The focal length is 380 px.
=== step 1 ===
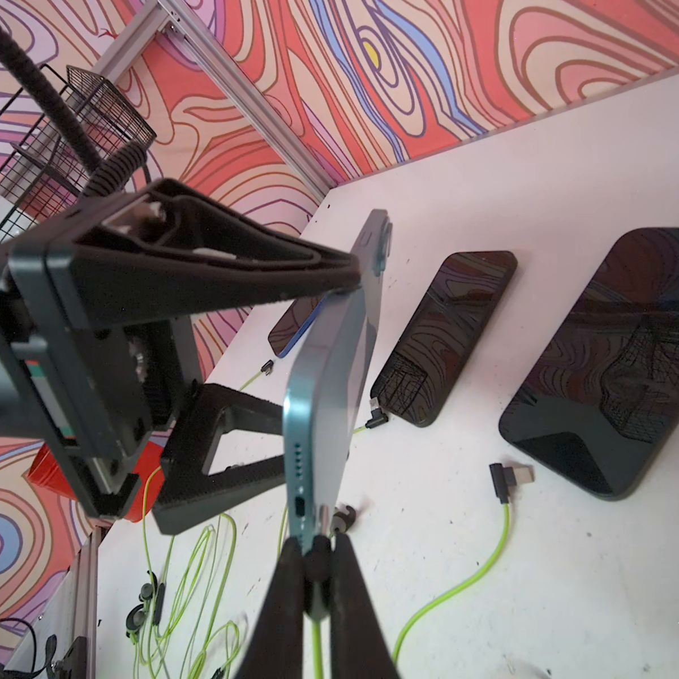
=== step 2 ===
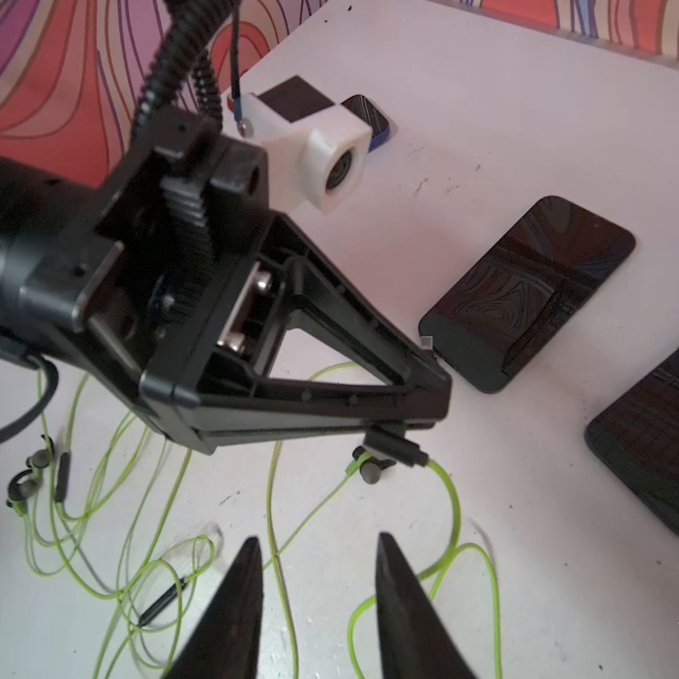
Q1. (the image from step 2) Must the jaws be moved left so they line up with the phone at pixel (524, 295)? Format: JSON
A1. {"answer": false}

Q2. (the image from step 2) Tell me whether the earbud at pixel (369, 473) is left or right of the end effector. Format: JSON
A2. {"answer": "right"}

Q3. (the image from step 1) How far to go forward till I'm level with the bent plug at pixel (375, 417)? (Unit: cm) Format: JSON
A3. {"answer_cm": 19.3}

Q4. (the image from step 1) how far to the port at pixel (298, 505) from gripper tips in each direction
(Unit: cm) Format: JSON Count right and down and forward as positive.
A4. {"right_cm": -0.6, "down_cm": -1.3, "forward_cm": 0.3}

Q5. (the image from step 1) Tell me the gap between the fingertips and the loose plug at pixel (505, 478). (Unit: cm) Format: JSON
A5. {"answer_cm": 16.1}

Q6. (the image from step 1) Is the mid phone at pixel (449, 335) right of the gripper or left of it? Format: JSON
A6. {"answer": "right"}

